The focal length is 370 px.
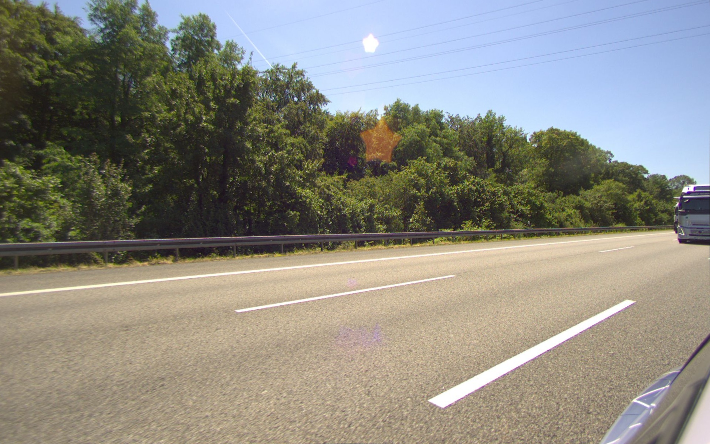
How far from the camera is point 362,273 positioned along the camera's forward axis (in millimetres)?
9418

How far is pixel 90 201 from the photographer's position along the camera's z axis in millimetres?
13366

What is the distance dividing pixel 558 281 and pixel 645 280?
2.27m

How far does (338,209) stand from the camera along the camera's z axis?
69.1 feet

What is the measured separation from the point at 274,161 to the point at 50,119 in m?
32.7

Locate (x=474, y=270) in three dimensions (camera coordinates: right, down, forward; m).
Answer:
(3.41, 1.40, 10.11)

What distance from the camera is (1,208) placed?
1239 centimetres

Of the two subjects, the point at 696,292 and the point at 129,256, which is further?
the point at 129,256

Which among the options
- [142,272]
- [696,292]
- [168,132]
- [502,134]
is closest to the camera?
[696,292]

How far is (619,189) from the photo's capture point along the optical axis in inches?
2295

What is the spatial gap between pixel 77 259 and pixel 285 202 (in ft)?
28.8

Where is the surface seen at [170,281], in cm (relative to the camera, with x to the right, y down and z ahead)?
(-401, 136, 818)

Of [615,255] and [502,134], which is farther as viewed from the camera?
[502,134]

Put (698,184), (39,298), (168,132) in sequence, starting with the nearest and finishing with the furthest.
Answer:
(39,298)
(168,132)
(698,184)

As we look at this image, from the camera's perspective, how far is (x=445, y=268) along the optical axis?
10535 mm

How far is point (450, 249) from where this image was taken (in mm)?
16727

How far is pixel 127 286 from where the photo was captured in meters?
7.66

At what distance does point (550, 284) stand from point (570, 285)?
40 centimetres

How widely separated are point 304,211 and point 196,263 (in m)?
8.56

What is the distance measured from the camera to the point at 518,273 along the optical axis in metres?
9.63

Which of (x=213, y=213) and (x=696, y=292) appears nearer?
(x=696, y=292)

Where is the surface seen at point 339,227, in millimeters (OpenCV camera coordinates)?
(-659, 567, 22527)

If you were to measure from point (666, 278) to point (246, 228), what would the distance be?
1634 cm
